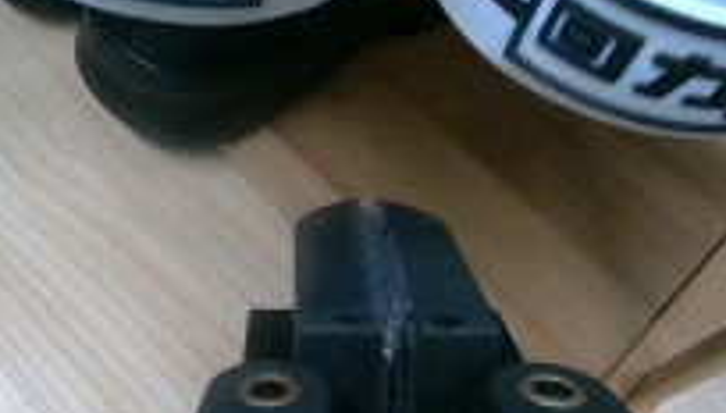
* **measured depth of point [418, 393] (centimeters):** 8.1
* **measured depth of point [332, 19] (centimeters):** 32.1
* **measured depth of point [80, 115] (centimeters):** 32.4
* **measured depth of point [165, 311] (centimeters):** 28.9
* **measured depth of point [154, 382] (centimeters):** 27.6
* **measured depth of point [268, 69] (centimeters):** 30.5
